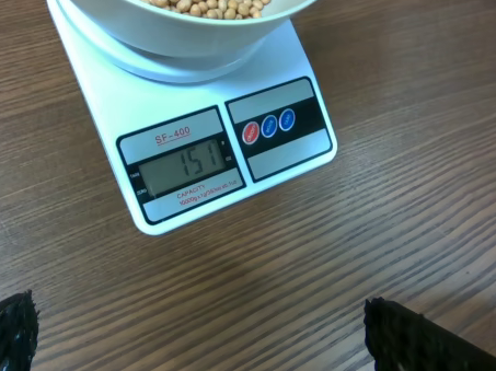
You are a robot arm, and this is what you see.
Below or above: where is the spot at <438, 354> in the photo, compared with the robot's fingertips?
below

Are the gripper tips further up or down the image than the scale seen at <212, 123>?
down

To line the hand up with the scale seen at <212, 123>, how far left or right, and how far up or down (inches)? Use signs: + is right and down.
0.1, -0.5

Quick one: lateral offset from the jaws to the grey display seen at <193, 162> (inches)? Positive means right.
-0.4

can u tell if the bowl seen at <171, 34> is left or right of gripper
left

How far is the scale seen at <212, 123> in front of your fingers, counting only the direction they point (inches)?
5.8

